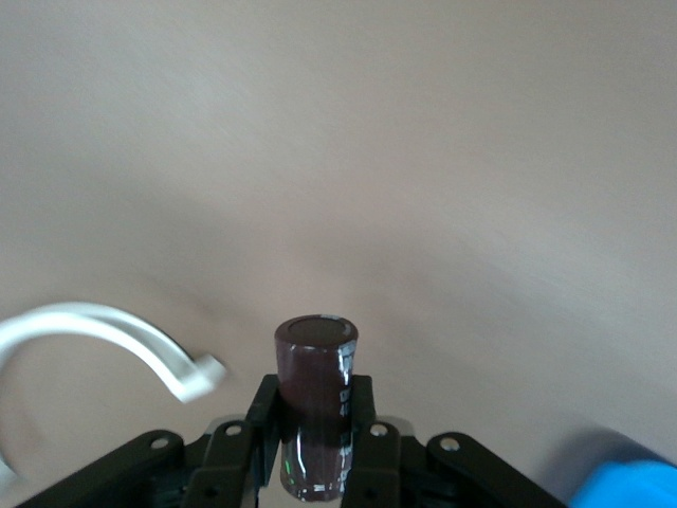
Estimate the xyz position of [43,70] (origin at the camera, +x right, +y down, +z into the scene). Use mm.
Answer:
(-177, -112, 242)

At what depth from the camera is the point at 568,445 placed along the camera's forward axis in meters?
0.302

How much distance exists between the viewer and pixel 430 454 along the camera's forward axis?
0.109 meters

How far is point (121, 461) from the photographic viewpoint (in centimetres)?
10.1

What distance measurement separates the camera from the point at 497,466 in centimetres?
10.1

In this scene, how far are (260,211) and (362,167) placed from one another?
7.0 centimetres

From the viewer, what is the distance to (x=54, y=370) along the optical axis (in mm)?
279

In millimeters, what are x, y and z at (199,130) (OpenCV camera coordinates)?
(-88, -79, 252)

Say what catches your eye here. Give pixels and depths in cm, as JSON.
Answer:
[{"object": "electrolytic capacitor", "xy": [315, 407], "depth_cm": 14.3}]

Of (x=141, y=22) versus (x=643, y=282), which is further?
(x=643, y=282)

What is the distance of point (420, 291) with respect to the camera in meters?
0.276

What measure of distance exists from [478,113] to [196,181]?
0.597 ft

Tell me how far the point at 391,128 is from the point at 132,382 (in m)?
0.244

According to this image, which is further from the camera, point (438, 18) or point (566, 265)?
point (566, 265)

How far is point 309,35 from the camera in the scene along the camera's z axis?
24.3 centimetres

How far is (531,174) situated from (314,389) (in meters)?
0.205

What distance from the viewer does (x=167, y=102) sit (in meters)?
0.248
